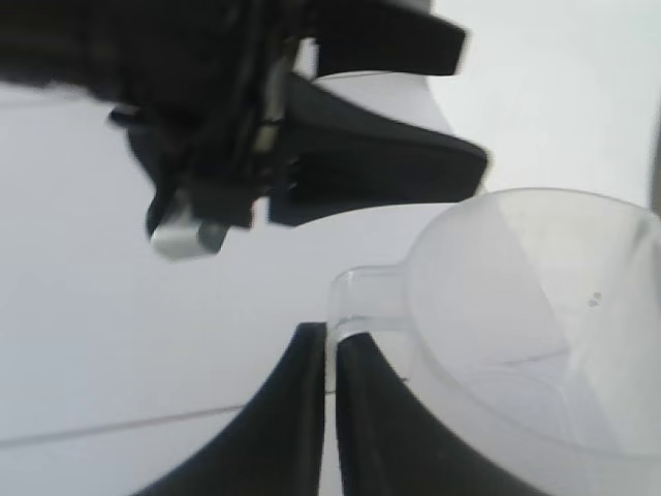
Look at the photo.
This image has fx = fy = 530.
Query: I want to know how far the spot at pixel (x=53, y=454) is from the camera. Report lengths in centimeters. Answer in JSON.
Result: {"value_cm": 36.6}
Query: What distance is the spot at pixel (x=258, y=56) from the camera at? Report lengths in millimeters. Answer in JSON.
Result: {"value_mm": 148}
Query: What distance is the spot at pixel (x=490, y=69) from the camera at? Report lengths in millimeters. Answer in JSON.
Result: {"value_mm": 588}
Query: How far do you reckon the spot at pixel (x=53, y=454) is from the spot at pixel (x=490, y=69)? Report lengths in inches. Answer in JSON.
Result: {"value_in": 21.1}
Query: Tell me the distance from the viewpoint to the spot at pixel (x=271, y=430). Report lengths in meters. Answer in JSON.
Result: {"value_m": 0.077}
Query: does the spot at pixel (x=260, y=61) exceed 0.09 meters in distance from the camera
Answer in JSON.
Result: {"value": true}
